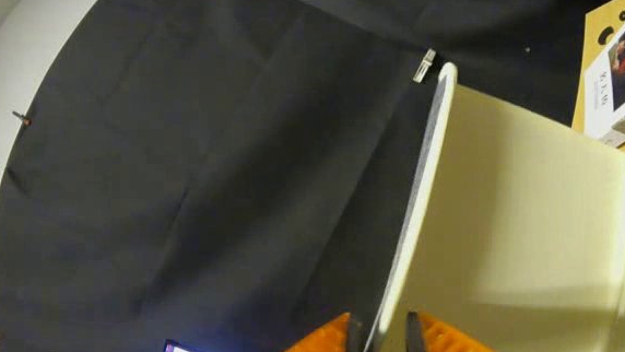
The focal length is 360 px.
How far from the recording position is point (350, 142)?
0.935 m

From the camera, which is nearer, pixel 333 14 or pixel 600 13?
pixel 600 13

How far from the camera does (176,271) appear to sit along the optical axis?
33.47 inches

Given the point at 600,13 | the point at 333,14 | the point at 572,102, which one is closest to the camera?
the point at 600,13

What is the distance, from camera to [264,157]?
0.925m

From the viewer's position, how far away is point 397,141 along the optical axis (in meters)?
0.933

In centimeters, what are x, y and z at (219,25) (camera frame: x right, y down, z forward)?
(-31.3, -52.6, 100.7)

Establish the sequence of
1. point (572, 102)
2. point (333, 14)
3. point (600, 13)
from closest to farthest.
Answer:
point (600, 13) → point (572, 102) → point (333, 14)

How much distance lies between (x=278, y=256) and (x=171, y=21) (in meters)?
0.899

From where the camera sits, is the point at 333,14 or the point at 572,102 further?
the point at 333,14

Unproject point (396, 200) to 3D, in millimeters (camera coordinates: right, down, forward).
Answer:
(214, 74, 905)

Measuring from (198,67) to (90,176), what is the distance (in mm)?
482

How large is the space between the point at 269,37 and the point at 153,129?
45.2 cm

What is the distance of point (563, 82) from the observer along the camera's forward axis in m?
0.768

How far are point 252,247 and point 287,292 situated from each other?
15.3cm

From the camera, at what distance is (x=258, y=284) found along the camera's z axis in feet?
2.800

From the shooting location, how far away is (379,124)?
0.944m

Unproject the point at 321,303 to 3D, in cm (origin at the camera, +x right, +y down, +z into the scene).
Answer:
(1.2, 36.5, 85.0)

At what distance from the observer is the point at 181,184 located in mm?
905

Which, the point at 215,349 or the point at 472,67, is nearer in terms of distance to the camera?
the point at 215,349

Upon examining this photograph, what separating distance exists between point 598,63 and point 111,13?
1439 mm

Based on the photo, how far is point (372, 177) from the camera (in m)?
0.917

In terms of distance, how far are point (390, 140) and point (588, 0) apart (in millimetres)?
652
